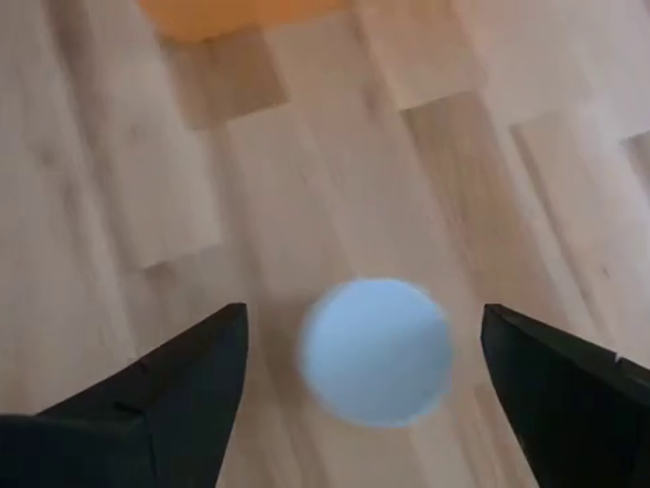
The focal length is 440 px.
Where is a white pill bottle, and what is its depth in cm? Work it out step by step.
Pixel: (377, 350)
Edges: (376, 278), (376, 427)
Apparent span = 427 - 278 = 149 px
Actual span ~ 3.6 cm
Distance = focal length * actual span / apparent span = 440 * 3.6 / 149 = 10.6 cm
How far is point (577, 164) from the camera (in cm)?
19.2
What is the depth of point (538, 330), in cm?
8.8
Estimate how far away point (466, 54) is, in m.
0.199
